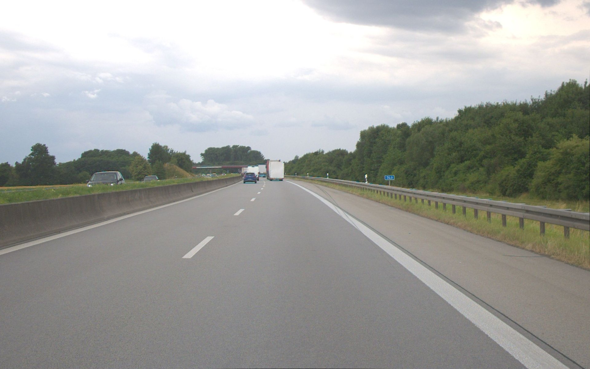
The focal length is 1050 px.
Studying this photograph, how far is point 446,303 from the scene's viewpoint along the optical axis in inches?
481

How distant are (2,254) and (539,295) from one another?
10.6m

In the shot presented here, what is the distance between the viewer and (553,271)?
16.0 meters

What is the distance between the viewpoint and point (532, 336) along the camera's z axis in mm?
9804

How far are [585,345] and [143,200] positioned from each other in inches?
1274

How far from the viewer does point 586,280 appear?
14649mm

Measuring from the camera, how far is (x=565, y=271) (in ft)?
52.8

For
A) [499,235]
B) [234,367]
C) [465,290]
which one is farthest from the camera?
[499,235]

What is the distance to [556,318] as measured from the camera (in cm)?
1100

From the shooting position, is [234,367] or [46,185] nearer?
[234,367]

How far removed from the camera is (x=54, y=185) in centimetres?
3165

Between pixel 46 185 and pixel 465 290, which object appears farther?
pixel 46 185

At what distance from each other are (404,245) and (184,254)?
4792 millimetres

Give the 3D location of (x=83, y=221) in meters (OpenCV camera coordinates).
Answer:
(-5.68, 1.09, 28.53)

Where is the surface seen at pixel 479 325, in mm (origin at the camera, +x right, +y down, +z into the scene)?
(1836, 1419, 10376)

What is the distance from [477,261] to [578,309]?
20.0ft

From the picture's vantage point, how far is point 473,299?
12549 millimetres

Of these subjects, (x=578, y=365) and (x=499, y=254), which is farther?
(x=499, y=254)

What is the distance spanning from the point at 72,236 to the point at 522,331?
16226mm

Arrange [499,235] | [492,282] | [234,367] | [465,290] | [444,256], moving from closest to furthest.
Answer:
[234,367], [465,290], [492,282], [444,256], [499,235]

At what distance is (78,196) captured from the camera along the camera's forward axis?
103ft

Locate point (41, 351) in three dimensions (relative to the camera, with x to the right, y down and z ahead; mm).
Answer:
(-2138, 1443, 8939)

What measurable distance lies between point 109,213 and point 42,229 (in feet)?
28.0
